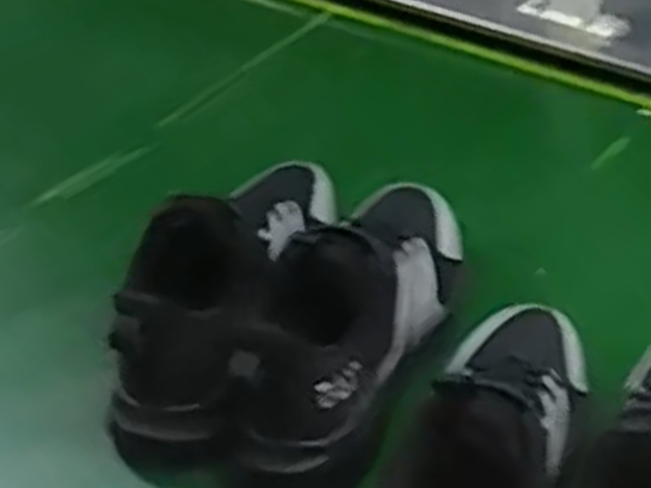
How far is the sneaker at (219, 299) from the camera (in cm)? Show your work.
Edge pixels: (287, 163), (140, 470)
Real span across the view ≈ 20.6 cm
Span in the image = √((287 − 140)² + (470 − 163)²) = 340 px
Focal length ≈ 1090 px
Depth = focal length × real span / span in the image = 1090 × 20.6 / 340 = 66.0 cm
